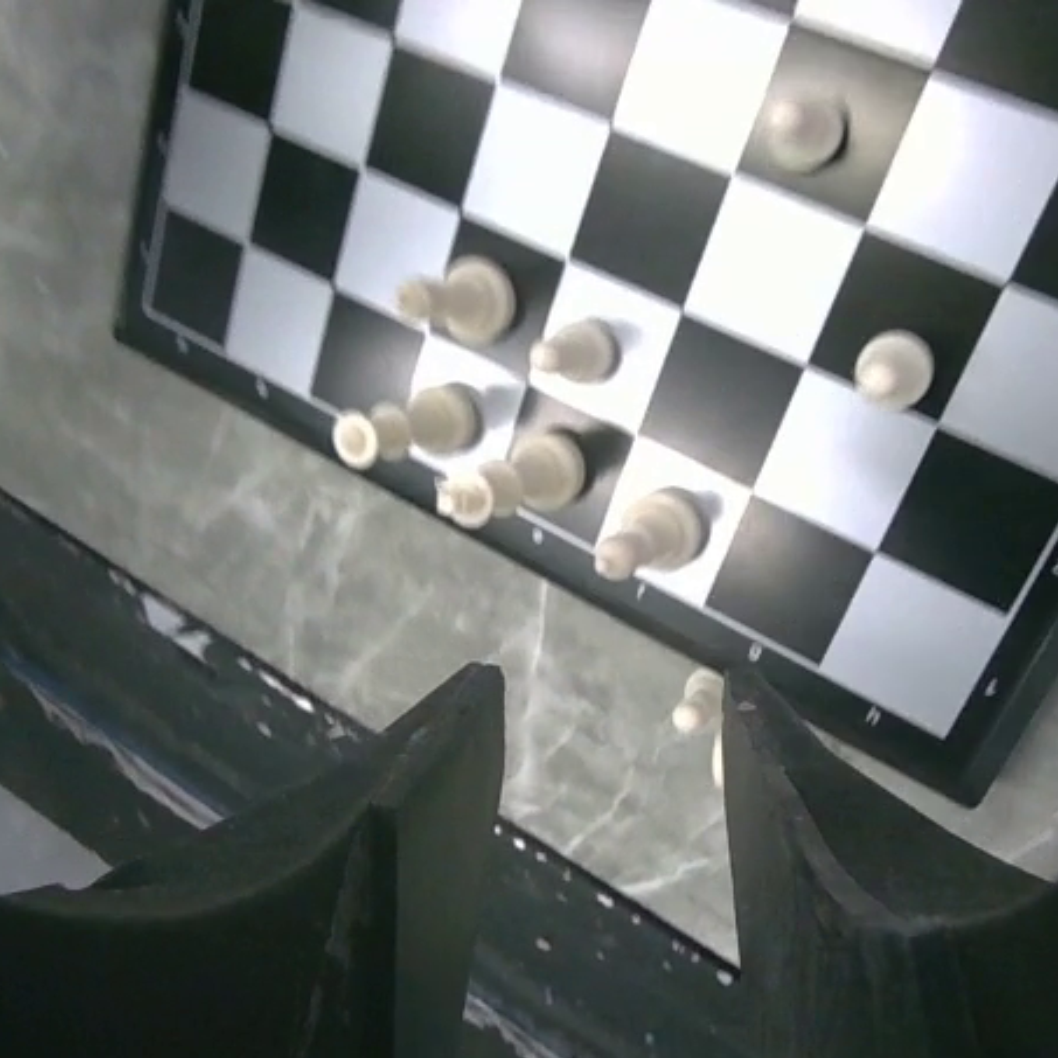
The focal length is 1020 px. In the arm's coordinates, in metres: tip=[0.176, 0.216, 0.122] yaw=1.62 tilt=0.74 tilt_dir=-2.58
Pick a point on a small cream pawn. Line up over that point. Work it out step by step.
Small cream pawn: pixel (659, 536)
Where the gripper would land: (795, 543)
Error right in the image ≈ -0.029 m
Error up in the image ≈ 0.002 m
Image right, in the arm's axes = (cos(yaw), sin(yaw)) = (cos(1.62), sin(1.62)) = (-0.049, 0.999)
Image up, in the arm's axes = (-sin(yaw), cos(yaw)) = (-0.999, -0.049)
Move = error right × image right + error up × image up = -0.029 × (-0.049, 0.999) + 0.002 × (-0.999, -0.049) = (-0.001, -0.029) m
Target = tip + move = (0.176, 0.216) + (-0.001, -0.029) = (0.175, 0.187) m
Length of the move = √((-0.001)² + (-0.029)²) = 0.029 m
Already lined up (within 0.02 m)? 0.029 ≥ 0.02, so no
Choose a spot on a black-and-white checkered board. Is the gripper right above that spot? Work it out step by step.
Black-and-white checkered board: pixel (1031, 223)
Where the gripper would land: (795, 543)
Error right in the image ≈ 0.046 m
Error up in the image ≈ 0.071 m
Image right, in the arm's axes = (cos(yaw), sin(yaw)) = (cos(1.62), sin(1.62)) = (-0.049, 0.999)
Image up, in the arm's axes = (-sin(yaw), cos(yaw)) = (-0.999, -0.049)
Move = error right × image right + error up × image up = 0.046 × (-0.049, 0.999) + 0.071 × (-0.999, -0.049) = (-0.073, 0.042) m
Target = tip + move = (0.176, 0.216) + (-0.073, 0.042) = (0.103, 0.258) m
Length of the move = √((-0.073)² + 0.042²) = 0.084 m
Lined up (within 0.02 m)? 0.084 ≥ 0.02, so no
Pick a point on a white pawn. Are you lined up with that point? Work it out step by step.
White pawn: pixel (465, 302)
Where the gripper would land: (795, 543)
Error right in the image ≈ -0.078 m
Error up in the image ≈ 0.055 m
Image right, in the arm's axes = (cos(yaw), sin(yaw)) = (cos(1.62), sin(1.62)) = (-0.049, 0.999)
Image up, in the arm's axes = (-sin(yaw), cos(yaw)) = (-0.999, -0.049)
Move = error right × image right + error up × image up = -0.078 × (-0.049, 0.999) + 0.055 × (-0.999, -0.049) = (-0.051, -0.081) m
Target = tip + move = (0.176, 0.216) + (-0.051, -0.081) = (0.125, 0.135) m
Length of the move = √((-0.051)² + (-0.081)²) = 0.096 m
Lined up (within 0.02 m)? 0.096 ≥ 0.02, so no
